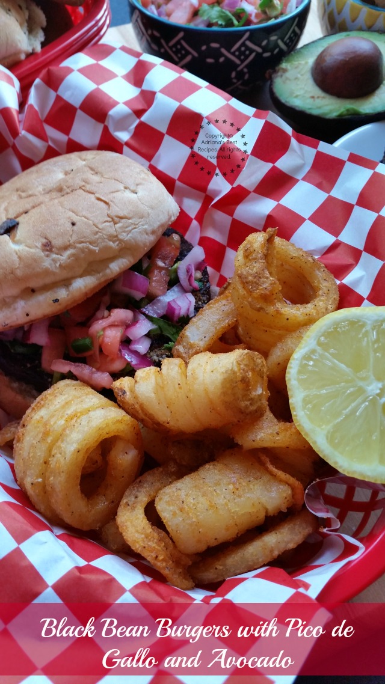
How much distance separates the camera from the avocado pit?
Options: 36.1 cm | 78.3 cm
36.1 cm
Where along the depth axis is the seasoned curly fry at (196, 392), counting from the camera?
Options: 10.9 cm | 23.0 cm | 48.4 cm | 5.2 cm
23.0 cm
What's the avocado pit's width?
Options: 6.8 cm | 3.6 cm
3.6 cm
